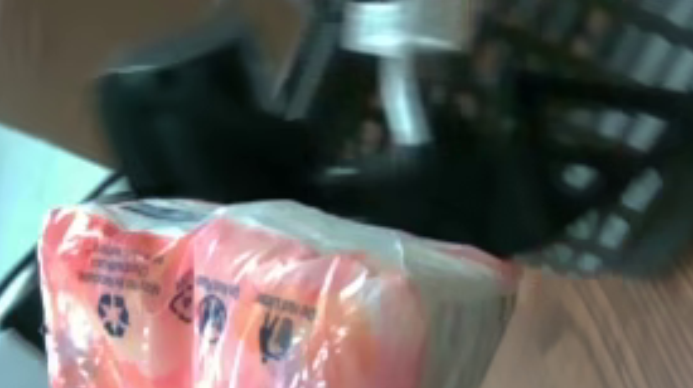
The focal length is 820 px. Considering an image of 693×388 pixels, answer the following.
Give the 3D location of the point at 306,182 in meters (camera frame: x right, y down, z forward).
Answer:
(-0.017, -0.004, 0.339)

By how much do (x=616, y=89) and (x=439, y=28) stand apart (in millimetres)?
78

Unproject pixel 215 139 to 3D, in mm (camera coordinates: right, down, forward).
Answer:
(-50, -20, 312)

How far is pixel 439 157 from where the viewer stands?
0.33 metres

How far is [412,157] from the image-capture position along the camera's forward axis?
1.089ft

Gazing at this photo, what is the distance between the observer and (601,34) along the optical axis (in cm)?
49.2

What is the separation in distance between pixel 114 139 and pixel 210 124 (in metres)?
0.04

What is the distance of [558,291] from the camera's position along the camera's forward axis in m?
0.70

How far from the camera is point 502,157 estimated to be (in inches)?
11.96

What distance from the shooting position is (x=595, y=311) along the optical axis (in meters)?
0.63

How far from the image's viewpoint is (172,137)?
0.31m

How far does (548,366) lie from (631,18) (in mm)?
294

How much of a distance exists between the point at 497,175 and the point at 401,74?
0.232 feet

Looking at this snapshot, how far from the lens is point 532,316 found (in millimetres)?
725

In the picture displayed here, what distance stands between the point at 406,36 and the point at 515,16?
150mm

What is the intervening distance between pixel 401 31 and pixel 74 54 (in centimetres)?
69.9

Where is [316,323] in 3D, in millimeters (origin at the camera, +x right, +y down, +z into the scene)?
(-3, 12, 75)

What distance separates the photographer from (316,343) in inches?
2.90
